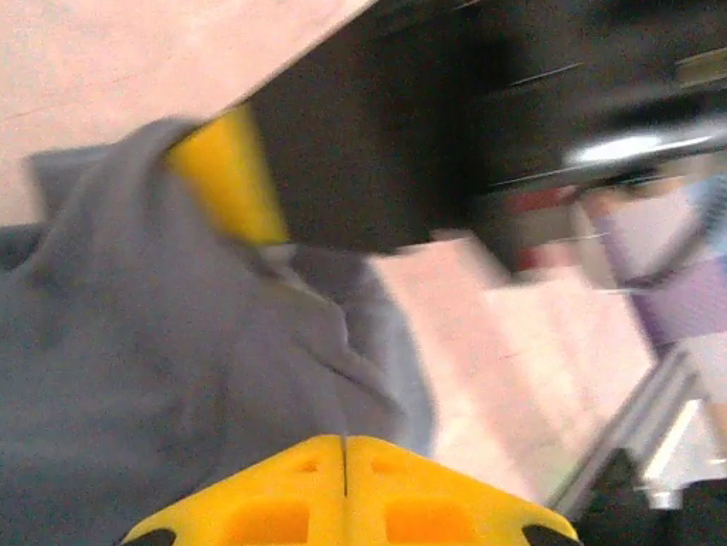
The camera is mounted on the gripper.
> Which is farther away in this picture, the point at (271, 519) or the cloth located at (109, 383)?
Farther: the cloth located at (109, 383)
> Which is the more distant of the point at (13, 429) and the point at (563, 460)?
The point at (563, 460), I'd say.
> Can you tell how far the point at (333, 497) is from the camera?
7.1 cm or so.
